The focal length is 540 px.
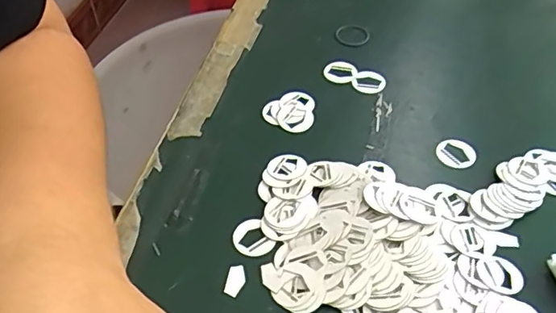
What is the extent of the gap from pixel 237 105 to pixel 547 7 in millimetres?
241

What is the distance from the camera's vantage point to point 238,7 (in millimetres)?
347

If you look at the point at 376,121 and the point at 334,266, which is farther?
the point at 376,121

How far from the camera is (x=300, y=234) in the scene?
8.87 inches

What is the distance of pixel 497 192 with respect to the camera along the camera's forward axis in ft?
0.789

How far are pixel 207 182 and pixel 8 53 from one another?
0.110 meters

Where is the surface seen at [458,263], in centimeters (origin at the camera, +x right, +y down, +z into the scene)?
(7.3, 4.3, 21.8)

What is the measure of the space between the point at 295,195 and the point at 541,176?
11.3cm

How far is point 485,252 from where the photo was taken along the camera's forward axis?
22.1cm

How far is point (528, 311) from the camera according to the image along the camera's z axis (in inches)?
7.95

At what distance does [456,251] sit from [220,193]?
0.104 metres

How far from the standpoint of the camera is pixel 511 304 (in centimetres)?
20.3

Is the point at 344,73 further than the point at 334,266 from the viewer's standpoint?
Yes

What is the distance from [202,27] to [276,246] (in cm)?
70.2

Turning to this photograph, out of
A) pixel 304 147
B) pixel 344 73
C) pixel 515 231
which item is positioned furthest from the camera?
pixel 344 73

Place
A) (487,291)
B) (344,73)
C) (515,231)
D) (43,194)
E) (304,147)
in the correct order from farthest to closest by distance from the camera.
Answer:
(344,73), (304,147), (515,231), (487,291), (43,194)

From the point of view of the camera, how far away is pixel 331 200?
0.773 feet

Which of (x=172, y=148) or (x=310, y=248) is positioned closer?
(x=310, y=248)

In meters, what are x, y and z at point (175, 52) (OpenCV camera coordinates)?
(-0.162, -0.163, 0.852)

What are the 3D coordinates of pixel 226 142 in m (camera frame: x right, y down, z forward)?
(-0.026, -0.007, 0.268)

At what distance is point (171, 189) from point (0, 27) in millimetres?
109

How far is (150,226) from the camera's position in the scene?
0.233 m

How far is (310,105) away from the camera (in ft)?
0.921
